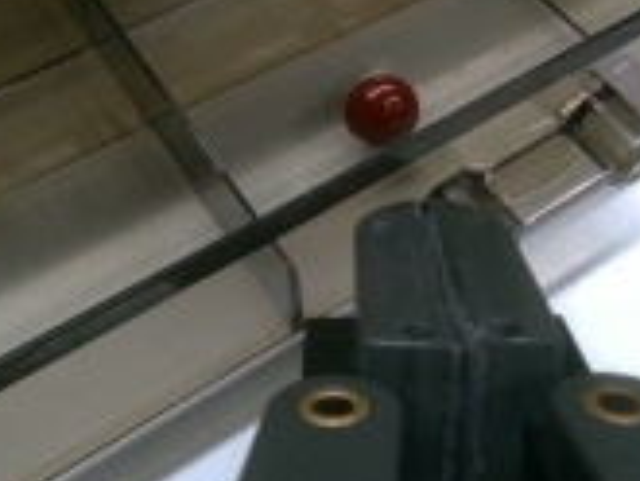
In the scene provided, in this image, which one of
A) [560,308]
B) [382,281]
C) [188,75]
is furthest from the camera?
[188,75]

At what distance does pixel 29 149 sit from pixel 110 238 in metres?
0.023

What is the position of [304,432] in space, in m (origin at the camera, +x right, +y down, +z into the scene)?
(-0.001, 0.014, 0.063)

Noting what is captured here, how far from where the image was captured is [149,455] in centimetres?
9.9

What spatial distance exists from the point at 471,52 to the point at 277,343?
6.9 centimetres

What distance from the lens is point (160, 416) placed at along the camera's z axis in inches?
3.98

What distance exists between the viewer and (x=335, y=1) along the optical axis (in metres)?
0.151

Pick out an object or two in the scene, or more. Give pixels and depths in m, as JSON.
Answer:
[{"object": "red ball", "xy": [382, 110], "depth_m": 0.122}, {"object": "metal drawer knob", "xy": [610, 129], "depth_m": 0.103}]

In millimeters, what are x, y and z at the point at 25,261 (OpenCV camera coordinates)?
(-44, 3, 126)

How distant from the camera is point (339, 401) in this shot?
0.067 meters

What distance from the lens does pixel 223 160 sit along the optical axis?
0.134 m

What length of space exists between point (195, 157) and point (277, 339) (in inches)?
1.55

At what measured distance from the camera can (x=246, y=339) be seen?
103mm

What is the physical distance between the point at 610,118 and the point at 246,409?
0.187 feet

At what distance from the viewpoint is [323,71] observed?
0.473 feet

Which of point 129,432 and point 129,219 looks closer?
point 129,432

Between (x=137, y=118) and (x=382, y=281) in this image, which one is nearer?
(x=382, y=281)

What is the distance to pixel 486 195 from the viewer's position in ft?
0.340
